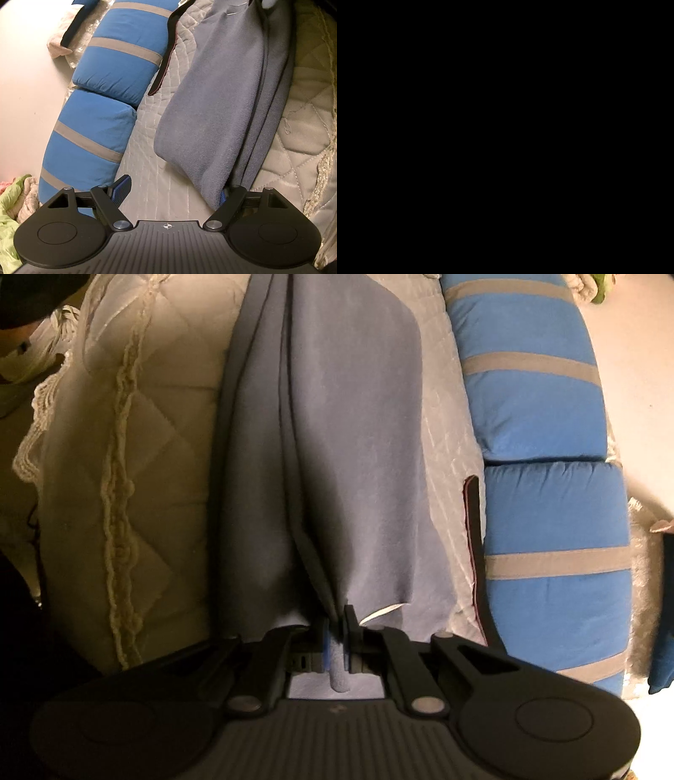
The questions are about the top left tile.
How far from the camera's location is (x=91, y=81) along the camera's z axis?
0.518m

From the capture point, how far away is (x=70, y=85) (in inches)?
24.62

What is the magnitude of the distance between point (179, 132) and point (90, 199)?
126 millimetres

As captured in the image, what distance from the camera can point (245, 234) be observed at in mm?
51

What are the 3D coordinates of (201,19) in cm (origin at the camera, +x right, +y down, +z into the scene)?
(10.1, -36.5, 35.4)

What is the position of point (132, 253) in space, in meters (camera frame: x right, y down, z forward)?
(-0.012, 0.040, 0.044)

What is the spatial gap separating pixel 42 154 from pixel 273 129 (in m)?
1.145

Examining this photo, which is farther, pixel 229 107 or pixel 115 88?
pixel 115 88

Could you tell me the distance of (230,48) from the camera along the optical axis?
0.537 ft

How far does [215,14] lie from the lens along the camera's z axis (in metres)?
0.239

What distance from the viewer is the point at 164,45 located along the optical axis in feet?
1.706

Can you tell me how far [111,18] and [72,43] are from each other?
0.237m

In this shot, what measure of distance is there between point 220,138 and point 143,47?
52.8 centimetres

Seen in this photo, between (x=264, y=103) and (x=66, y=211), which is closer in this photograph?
(x=66, y=211)

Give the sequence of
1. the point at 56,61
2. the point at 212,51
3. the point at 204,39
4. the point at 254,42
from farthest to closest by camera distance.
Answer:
the point at 56,61, the point at 204,39, the point at 212,51, the point at 254,42

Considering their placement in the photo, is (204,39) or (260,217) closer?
(260,217)

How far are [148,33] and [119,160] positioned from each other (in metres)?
0.509

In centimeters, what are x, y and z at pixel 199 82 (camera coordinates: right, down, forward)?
(4.2, -7.9, 19.5)

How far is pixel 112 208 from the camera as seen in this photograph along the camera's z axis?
72 mm

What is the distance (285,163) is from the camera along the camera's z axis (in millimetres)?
103

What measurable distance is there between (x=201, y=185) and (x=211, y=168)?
19 millimetres

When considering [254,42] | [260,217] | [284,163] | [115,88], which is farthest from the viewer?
[115,88]

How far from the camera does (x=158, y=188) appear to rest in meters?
0.279
